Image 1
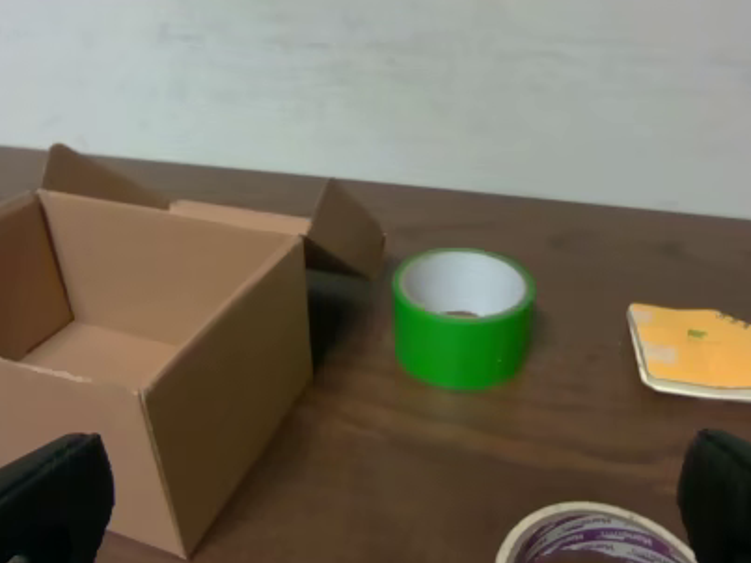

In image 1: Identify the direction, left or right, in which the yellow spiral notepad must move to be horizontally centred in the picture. Left.
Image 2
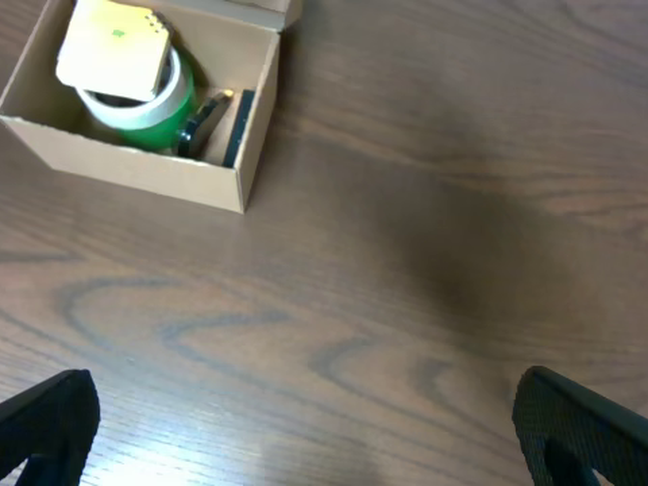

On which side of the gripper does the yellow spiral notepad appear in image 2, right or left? Left.
